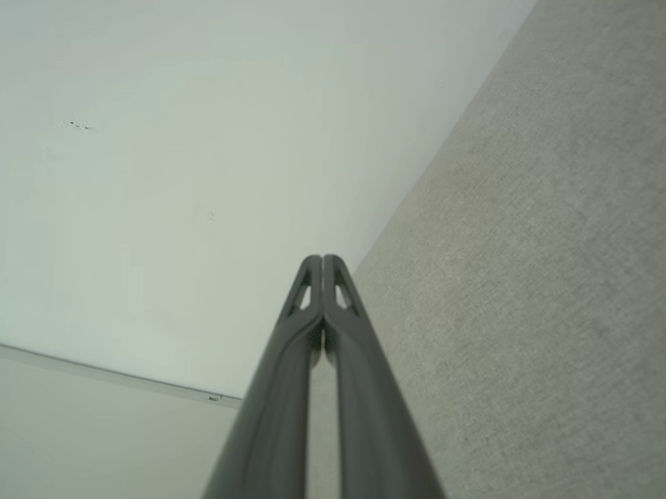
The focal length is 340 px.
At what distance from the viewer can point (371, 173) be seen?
0.599 meters

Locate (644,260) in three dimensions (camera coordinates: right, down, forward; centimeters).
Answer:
(13.8, 0.5, 15.1)

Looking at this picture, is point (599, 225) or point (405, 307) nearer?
point (599, 225)

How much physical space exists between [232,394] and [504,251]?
964 millimetres

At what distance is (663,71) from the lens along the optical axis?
168 millimetres

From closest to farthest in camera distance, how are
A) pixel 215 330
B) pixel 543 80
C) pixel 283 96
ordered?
pixel 543 80 < pixel 283 96 < pixel 215 330

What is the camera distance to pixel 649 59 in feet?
0.580

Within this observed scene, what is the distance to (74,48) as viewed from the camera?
457mm

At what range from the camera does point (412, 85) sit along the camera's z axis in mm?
518

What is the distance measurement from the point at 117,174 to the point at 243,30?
1.067ft

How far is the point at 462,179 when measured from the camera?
314 mm

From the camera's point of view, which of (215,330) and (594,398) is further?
(215,330)

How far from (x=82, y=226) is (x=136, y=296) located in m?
0.200

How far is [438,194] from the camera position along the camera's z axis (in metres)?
0.350

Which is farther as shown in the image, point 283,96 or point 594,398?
point 283,96

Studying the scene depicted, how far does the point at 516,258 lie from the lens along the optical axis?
0.218 meters

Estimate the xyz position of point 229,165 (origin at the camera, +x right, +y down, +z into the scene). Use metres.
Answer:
(-0.183, -0.149, 0.594)

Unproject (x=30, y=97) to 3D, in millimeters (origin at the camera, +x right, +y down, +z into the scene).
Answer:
(-476, -240, 494)

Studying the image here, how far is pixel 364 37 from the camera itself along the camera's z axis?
483 mm

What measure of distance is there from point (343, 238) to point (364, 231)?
0.143ft

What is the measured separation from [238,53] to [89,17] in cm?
20.7

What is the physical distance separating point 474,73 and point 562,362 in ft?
1.554

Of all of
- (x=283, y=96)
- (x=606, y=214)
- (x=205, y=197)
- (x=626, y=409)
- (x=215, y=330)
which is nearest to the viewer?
(x=626, y=409)
